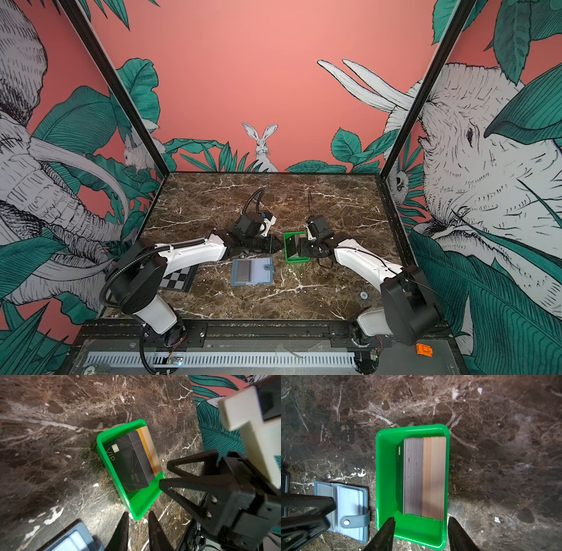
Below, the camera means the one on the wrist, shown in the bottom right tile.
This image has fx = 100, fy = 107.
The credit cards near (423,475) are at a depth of 111 mm.
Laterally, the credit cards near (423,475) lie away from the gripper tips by 5 mm right.
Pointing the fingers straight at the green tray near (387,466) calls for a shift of 46 mm left and 23 mm up.
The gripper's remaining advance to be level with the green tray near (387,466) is 68 mm.
